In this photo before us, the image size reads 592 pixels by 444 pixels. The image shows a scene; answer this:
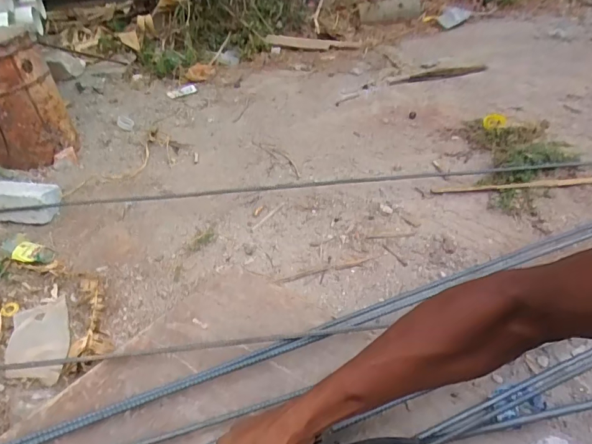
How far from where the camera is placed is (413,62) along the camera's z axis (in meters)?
1.663

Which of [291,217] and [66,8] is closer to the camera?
[291,217]

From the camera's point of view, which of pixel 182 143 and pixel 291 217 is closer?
pixel 291 217

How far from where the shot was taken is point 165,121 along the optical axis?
145.4 centimetres

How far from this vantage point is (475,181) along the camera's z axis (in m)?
0.992

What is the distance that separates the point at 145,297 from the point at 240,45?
1.549m

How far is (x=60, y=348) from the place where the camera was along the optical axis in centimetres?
67.5

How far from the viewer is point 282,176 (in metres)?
1.108

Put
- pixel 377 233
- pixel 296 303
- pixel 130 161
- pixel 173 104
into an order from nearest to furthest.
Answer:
pixel 296 303
pixel 377 233
pixel 130 161
pixel 173 104

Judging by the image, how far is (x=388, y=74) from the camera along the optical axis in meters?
1.499

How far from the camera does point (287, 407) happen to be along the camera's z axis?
1.356ft

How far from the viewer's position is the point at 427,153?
112.1cm

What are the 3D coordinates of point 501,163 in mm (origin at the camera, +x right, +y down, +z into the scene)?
(495, -142, 1032)

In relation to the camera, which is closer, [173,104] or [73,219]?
[73,219]

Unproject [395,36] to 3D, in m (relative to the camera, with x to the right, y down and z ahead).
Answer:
(0.451, -0.845, 1.910)

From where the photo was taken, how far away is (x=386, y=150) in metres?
1.144

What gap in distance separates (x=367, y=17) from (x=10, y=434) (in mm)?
2057

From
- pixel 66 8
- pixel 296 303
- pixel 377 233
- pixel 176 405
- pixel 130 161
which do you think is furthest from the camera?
pixel 66 8

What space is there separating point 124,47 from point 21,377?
186.6 centimetres

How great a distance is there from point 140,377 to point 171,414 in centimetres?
8.4

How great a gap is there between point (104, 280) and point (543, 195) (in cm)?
95.2

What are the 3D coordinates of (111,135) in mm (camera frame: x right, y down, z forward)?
(-641, -300, 1385)

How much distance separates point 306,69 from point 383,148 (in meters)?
0.763
